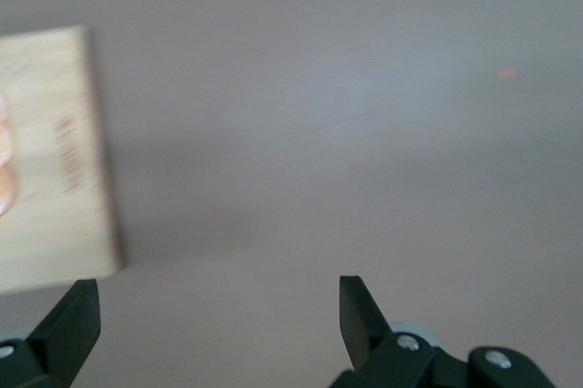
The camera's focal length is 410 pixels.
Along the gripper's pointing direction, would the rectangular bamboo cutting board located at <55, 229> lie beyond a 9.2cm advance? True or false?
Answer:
True
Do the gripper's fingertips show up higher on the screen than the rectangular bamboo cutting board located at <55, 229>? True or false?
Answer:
False
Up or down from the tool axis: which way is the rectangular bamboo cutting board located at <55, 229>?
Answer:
Down
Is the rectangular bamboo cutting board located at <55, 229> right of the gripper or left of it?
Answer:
left
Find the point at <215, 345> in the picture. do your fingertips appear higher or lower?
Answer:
Higher
